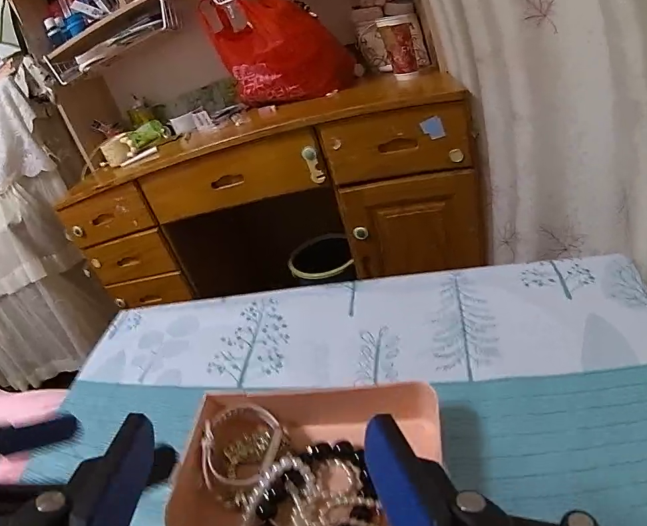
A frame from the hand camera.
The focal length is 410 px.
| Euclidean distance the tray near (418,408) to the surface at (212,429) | 15.4 cm |
